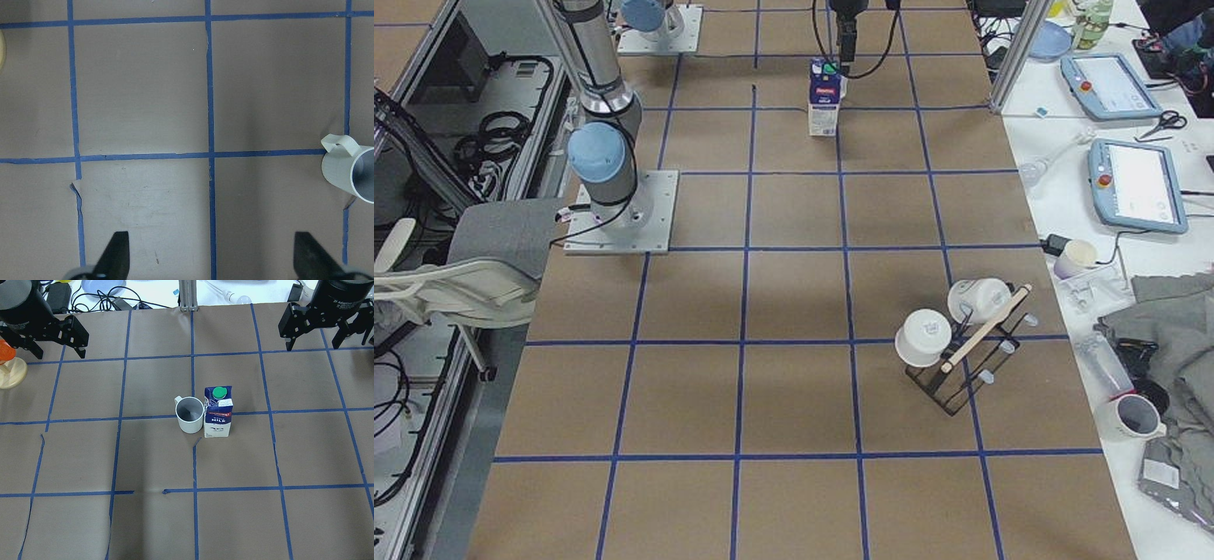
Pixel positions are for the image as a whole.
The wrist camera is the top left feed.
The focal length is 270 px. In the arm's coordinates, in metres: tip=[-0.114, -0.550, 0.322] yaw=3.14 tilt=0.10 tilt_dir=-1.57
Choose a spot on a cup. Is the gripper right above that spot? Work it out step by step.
Cup: at (350, 172)
Going straight down, the gripper lands at: (197, 170)
Offset right in the image: about 0.219 m
Offset up in the image: about 0.004 m
Image right, in the arm's axes = (cos(yaw), sin(yaw)) = (cos(3.14), sin(3.14)) = (-1.000, 0.002)
Image up, in the arm's axes = (-sin(yaw), cos(yaw)) = (-0.002, -1.000)
Move = offset right * image right + offset up * image up = 0.219 * (-1.000, 0.002) + 0.004 * (-0.002, -1.000) = (-0.219, -0.004) m
Target = tip + move = (-0.114, -0.550) + (-0.219, -0.004) = (-0.333, -0.554) m
Distance to move = sqrt((-0.219)^2 + (-0.004)^2) = 0.219 m
Lined up (within 0.02 m)? 0.219 >= 0.02, so no
